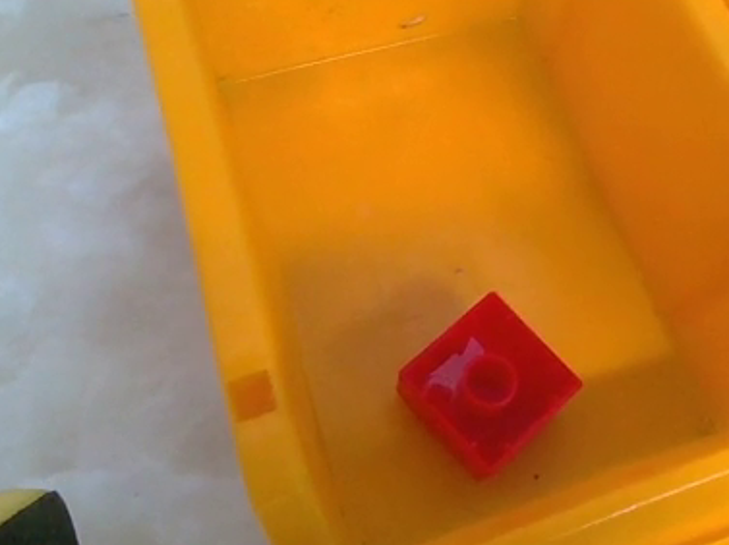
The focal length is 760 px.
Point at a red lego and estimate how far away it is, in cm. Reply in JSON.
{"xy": [488, 383], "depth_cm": 18.4}
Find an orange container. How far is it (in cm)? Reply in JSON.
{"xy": [459, 70], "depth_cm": 24.1}
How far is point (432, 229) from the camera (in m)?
0.220
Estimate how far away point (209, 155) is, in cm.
14.0
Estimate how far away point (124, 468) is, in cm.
18.9
